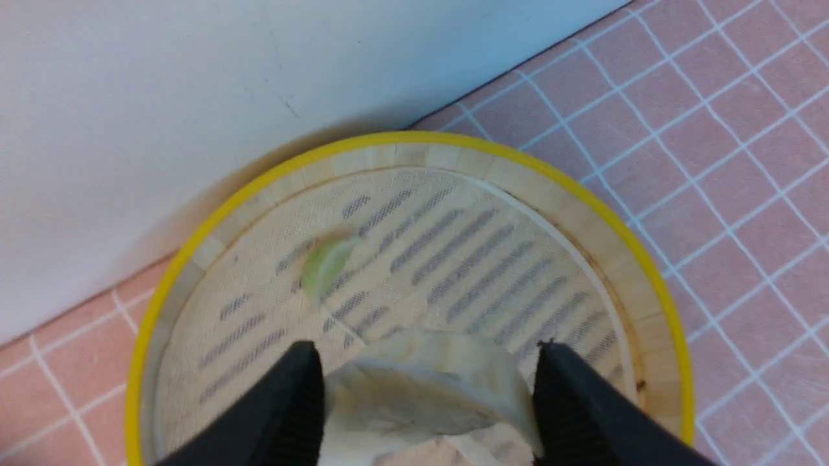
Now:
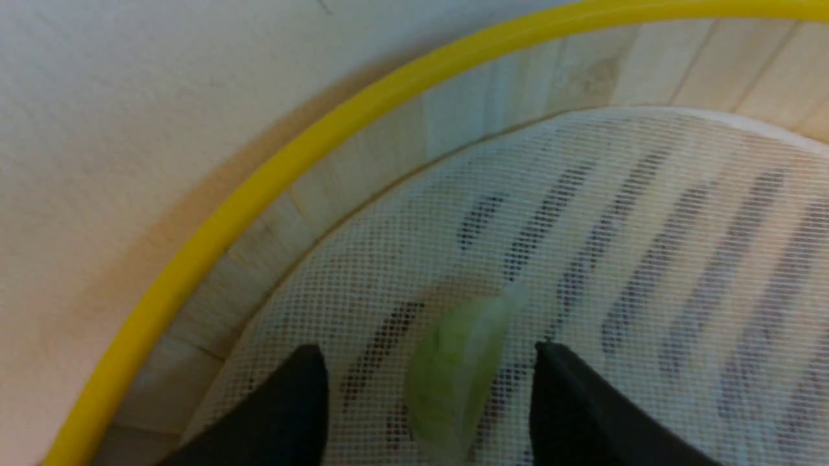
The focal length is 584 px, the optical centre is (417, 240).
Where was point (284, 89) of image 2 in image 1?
[268, 141]
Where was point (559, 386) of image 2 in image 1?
on the gripper
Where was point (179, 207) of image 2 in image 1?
[217, 183]
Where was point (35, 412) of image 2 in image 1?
[139, 256]
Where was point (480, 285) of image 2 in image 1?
[341, 235]
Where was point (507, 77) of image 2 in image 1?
[366, 149]
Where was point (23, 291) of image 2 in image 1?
[154, 208]
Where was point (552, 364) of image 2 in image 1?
on the gripper
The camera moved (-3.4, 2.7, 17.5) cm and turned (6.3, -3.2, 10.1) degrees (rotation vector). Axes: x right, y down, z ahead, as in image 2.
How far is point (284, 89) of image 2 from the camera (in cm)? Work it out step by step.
Same point in image 1: (268, 141)
Lens distortion: small
Without the rotation = (268, 141) rotated by (-6.3, 3.2, -10.1) degrees = (294, 231)
Parallax in y = 231 - 89 = 142 px
Pixels from centre = 231 - 240 = -9 px
Depth = (focal length · move down - pixels from centre · move ahead) / parallax = (584 · 2.7 - (-9) · 17.5) / 142 = (1576.8 - (-157.5)) / 142 = 1734.3 / 142 = 12.2 cm
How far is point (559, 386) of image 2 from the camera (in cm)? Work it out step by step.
Same point in image 1: it moves with the camera, so can't triangulate
Depth ≈ 9.9 cm
